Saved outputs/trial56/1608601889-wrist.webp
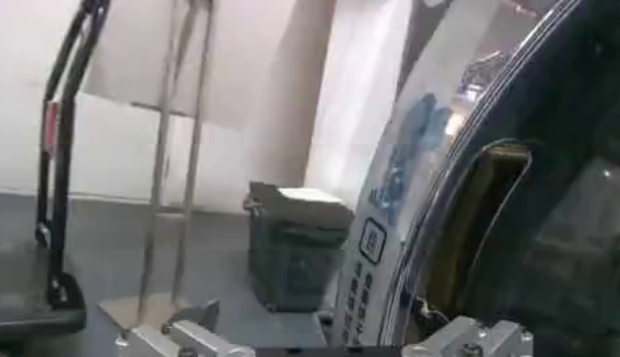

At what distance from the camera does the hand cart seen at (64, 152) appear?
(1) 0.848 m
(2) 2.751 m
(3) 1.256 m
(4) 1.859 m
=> (1)
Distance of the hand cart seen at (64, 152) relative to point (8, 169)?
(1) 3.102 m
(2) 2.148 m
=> (2)
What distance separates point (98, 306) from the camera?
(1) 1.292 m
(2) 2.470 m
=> (1)
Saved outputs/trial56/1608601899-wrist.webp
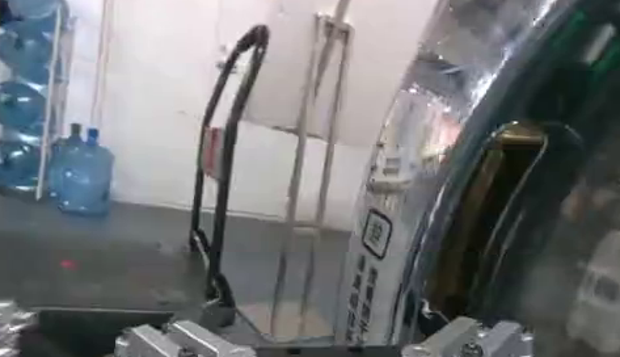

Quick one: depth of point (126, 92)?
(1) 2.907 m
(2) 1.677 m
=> (1)
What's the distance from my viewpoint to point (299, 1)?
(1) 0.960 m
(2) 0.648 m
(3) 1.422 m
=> (3)
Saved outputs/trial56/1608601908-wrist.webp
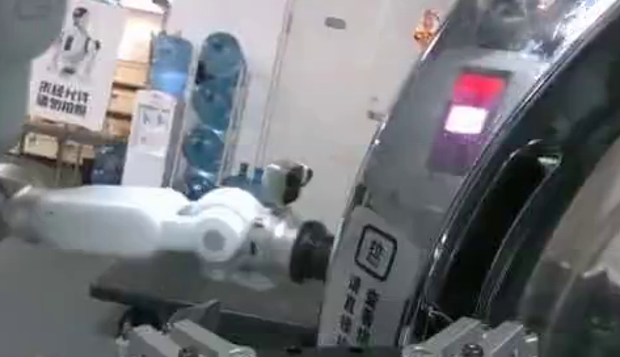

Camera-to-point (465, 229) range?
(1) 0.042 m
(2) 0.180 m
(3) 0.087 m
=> (2)
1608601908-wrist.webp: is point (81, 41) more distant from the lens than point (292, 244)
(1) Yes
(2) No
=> (1)
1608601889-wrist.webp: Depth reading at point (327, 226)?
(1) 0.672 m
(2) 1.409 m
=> (2)
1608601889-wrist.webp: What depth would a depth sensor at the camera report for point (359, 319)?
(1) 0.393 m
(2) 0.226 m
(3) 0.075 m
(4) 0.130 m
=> (2)
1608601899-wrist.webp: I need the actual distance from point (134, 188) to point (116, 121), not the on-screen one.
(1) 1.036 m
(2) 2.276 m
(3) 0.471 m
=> (3)
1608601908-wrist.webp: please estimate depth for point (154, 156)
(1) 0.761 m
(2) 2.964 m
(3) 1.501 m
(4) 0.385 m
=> (2)
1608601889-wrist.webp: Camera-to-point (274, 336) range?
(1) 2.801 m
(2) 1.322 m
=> (2)
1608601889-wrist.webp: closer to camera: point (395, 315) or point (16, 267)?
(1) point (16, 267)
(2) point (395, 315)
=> (2)
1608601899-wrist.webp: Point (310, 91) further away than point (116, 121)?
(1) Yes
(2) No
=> (2)
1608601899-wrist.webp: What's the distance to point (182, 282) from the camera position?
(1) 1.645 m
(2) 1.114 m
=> (2)
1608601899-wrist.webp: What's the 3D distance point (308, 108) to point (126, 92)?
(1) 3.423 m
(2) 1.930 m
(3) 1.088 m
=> (2)
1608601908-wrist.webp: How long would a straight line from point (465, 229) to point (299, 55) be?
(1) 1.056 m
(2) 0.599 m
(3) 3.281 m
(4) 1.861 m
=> (3)
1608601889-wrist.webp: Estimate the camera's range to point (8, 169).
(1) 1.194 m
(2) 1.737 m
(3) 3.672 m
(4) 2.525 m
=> (4)
